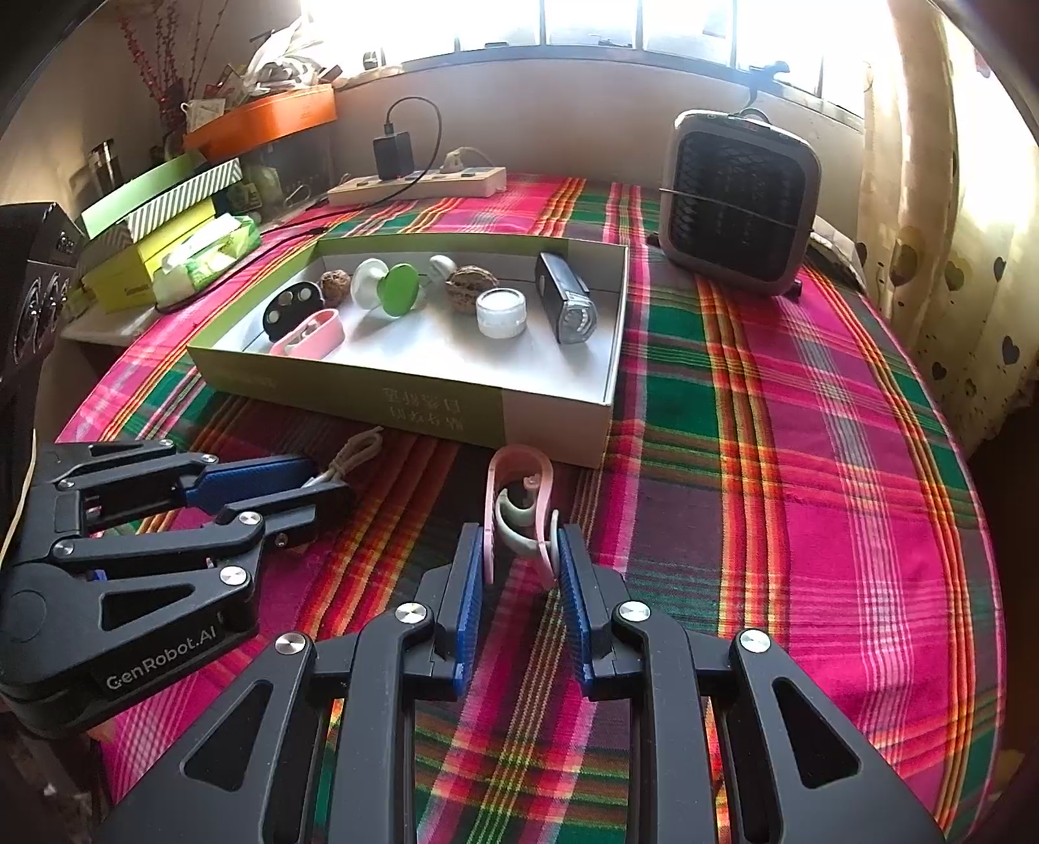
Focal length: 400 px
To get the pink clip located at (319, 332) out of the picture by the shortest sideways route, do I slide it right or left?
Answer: left
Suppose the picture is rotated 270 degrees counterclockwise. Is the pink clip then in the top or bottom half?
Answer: top
